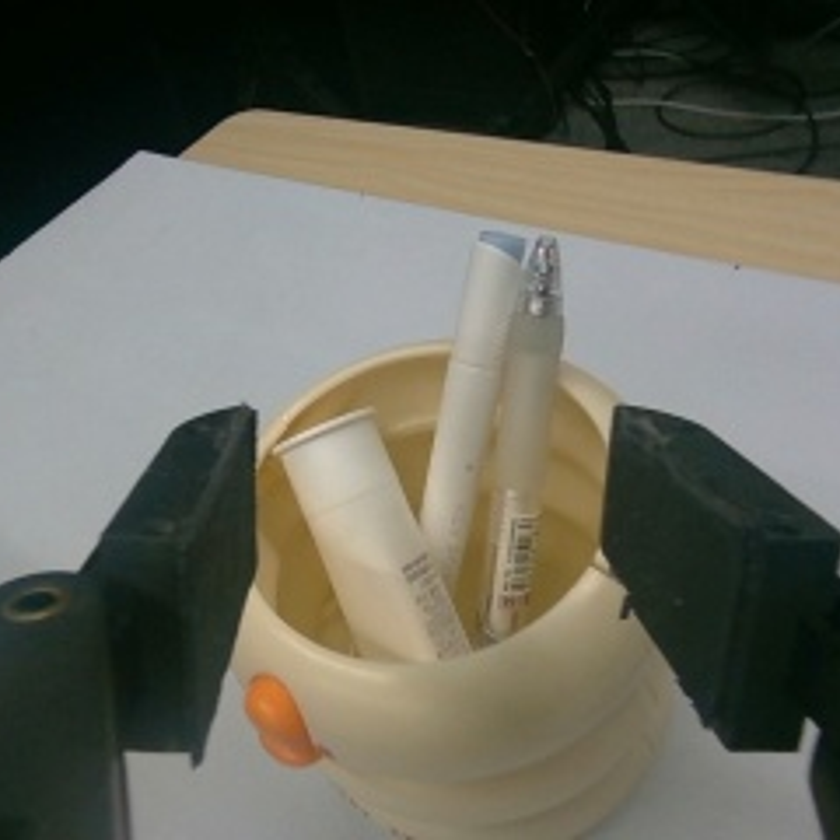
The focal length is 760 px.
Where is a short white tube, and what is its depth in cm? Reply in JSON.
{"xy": [376, 533], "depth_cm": 16.5}
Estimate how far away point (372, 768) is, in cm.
13.1
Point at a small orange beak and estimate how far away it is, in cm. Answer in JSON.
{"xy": [271, 719], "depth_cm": 13.6}
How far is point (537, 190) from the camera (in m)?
0.411
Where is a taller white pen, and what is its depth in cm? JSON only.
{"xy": [474, 411], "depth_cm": 16.5}
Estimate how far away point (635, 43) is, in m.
1.677
